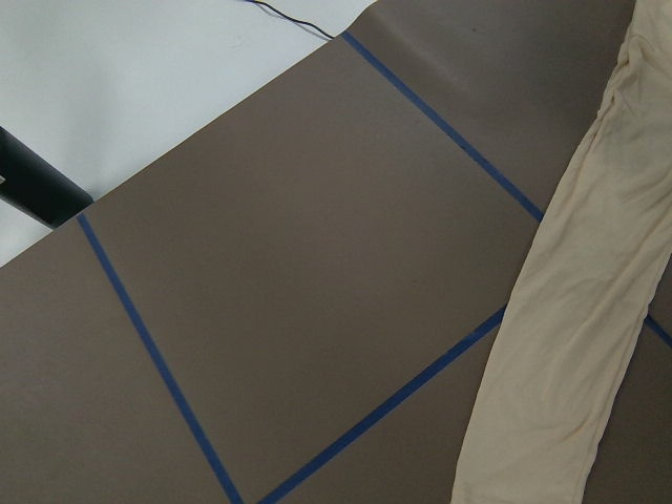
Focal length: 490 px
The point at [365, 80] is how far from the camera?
around 0.598 m
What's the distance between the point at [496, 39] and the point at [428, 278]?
around 0.317 m
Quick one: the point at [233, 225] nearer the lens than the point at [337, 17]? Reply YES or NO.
YES
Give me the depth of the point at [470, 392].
around 0.455 m
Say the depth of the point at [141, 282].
around 0.545 m
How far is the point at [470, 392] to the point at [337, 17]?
around 0.612 m
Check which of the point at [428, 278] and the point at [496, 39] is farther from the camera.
the point at [496, 39]
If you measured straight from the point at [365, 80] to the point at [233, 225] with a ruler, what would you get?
around 0.240 m
